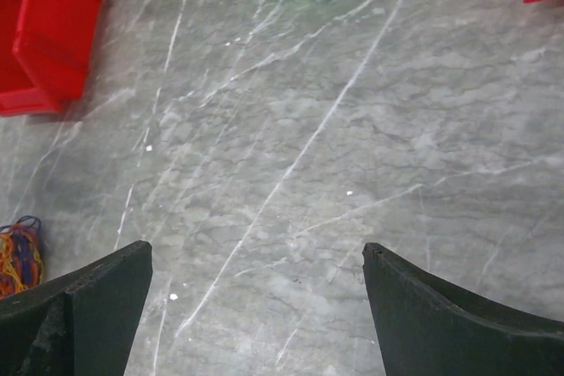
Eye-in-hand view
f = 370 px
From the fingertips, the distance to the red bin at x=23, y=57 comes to 34.7cm.
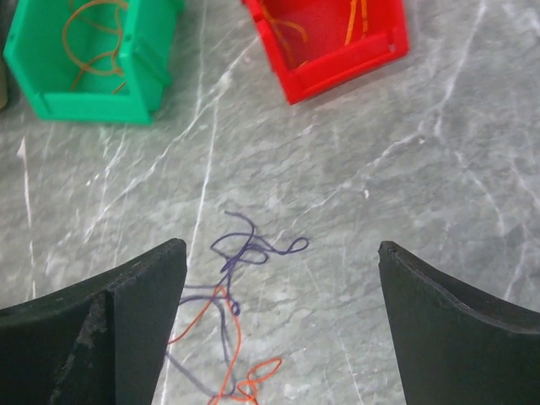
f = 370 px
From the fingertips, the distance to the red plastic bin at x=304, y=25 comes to 30.4cm.
